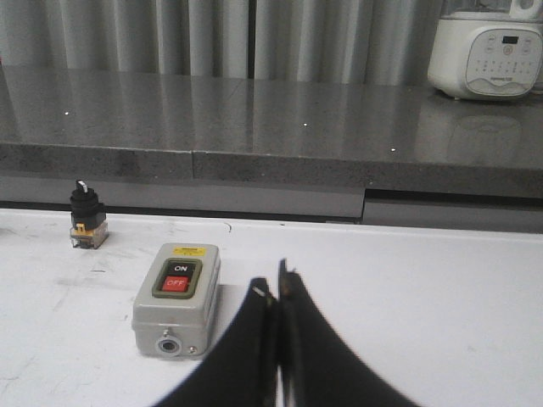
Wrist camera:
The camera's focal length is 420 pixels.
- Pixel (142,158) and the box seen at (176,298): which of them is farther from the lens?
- Pixel (142,158).
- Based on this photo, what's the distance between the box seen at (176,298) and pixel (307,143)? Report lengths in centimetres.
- ~31.1 cm.
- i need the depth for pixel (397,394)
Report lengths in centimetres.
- ~6.4 cm.
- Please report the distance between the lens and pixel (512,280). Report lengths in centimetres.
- ~45.4 cm.
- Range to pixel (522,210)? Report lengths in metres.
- ~0.545 m.
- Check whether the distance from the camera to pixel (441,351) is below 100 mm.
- No.
